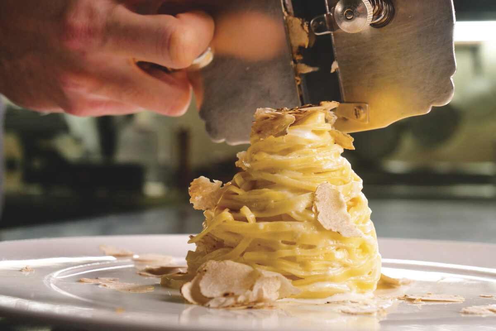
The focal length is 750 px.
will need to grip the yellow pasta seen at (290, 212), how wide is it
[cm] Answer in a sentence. The physical width of the yellow pasta seen at (290, 212) comes out to 7.8 centimeters.
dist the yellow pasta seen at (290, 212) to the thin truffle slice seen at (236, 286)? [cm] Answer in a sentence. The straight-line distance between the yellow pasta seen at (290, 212) and the thin truffle slice seen at (236, 286) is 4.7 centimeters.
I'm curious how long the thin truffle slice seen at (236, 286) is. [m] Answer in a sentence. The length of the thin truffle slice seen at (236, 286) is about 0.043 meters.
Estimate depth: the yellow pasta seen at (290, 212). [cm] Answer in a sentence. The z-distance from the camera to the yellow pasta seen at (290, 212) is 31.0 centimeters.
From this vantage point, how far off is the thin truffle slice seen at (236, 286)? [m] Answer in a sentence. The thin truffle slice seen at (236, 286) appears at a camera distance of 0.276 meters.
